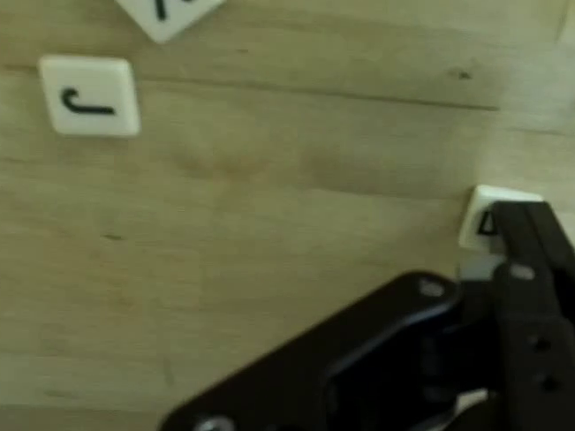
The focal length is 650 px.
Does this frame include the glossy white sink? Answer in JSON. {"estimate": false}
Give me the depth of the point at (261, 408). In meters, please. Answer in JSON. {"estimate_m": 0.093}
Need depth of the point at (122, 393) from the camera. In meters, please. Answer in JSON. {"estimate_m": 0.224}
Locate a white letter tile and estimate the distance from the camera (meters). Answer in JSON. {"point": [478, 218], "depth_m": 0.170}
